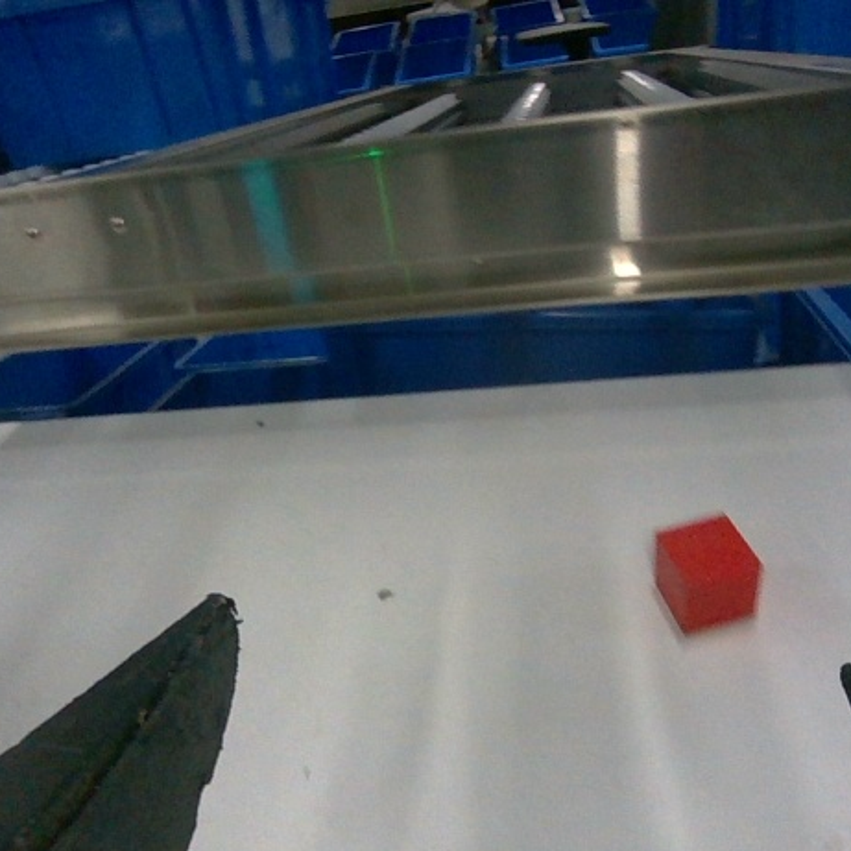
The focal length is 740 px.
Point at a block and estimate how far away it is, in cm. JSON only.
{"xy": [709, 573], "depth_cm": 31.9}
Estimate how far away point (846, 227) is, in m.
0.389
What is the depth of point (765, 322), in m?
0.718
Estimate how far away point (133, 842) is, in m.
0.077
